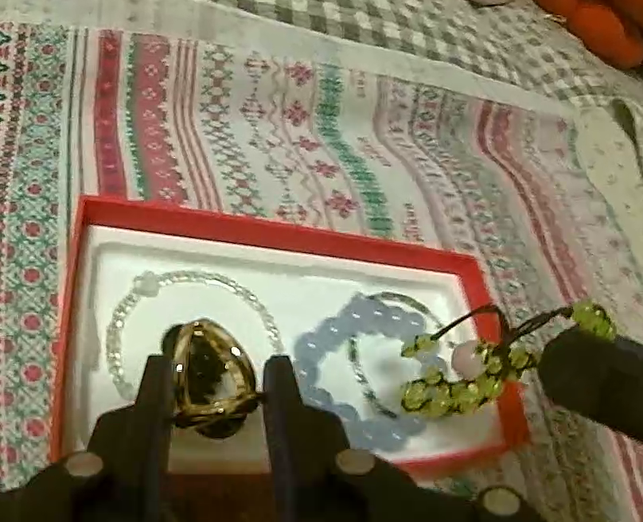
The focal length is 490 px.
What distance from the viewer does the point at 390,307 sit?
0.212 meters

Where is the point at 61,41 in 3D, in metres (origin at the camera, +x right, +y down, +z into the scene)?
(-0.145, -0.129, 0.233)

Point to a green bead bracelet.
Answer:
[451, 386]

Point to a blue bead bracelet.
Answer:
[320,346]

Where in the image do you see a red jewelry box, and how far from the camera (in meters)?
[276, 228], 0.183 meters

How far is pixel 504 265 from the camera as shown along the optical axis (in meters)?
0.320

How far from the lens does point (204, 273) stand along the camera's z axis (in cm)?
17.8

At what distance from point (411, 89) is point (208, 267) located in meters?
0.251

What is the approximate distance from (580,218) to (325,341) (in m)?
0.337

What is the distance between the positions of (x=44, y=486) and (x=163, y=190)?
182mm

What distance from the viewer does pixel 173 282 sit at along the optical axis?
171mm

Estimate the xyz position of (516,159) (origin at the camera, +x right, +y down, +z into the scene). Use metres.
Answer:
(0.182, -0.090, 0.420)

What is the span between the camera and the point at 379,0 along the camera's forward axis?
0.404 metres

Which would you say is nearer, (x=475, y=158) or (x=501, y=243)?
(x=501, y=243)

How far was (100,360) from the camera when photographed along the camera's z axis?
0.469 ft

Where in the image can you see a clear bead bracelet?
[121,322]

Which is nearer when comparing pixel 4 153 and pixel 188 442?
pixel 188 442

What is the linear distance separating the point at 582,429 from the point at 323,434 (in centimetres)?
26.0

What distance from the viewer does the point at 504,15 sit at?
0.662 m

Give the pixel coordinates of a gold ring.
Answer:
(214, 386)

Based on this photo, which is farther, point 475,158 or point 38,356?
point 475,158

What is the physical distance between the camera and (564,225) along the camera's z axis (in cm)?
39.1
